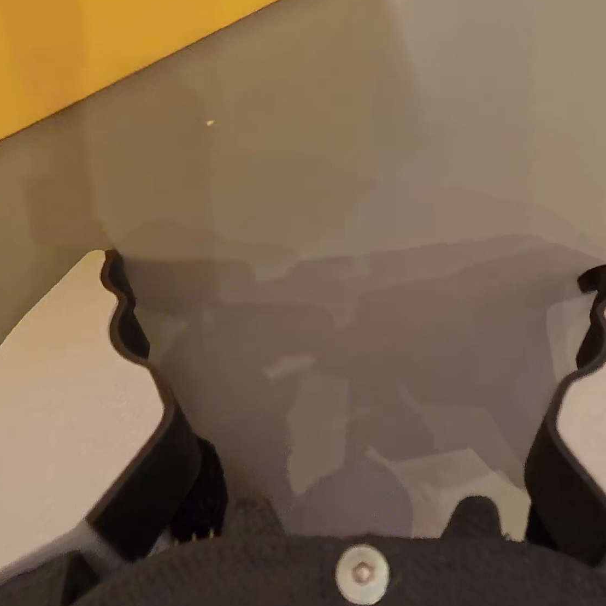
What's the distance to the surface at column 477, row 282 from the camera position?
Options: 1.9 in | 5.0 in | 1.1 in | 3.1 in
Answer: 5.0 in
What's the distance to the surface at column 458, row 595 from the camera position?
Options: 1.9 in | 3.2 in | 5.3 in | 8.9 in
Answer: 1.9 in
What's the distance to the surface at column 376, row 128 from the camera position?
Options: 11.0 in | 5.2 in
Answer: 5.2 in
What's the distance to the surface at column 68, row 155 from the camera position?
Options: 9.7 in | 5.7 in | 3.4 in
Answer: 5.7 in
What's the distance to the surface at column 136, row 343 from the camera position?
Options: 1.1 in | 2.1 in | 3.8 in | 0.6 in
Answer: 3.8 in
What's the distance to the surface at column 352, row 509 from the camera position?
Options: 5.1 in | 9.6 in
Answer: 5.1 in
